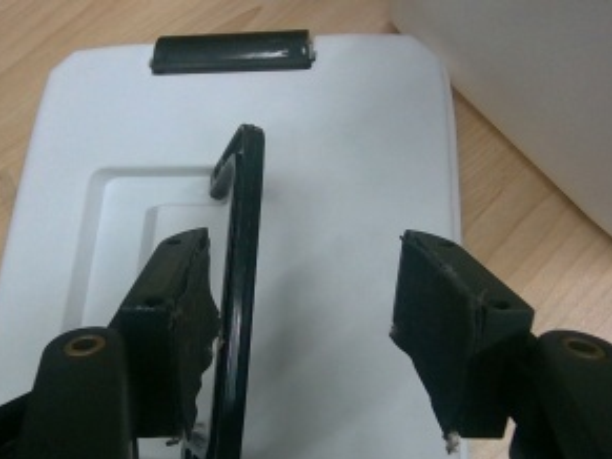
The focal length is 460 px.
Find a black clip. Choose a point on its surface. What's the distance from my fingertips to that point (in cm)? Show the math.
Where the fingertips would meet: at (301, 283), depth ≈ 11.4 cm
Black clip: at (232, 51), depth ≈ 19.0 cm
Forward = object depth − fingertip depth = 19.0 − 11.4 = 7.6 cm
Right of the fingertips ≈ -2.2 cm
Down from the fingertips ≈ -9.1 cm
Straight-line distance = √(forward² + right² + down²) = √(7.6² + (-2.2)² + (-9.1)²) = 12.1 cm
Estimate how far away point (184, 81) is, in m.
0.193
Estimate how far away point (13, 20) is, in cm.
25.4
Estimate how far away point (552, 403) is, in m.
0.062
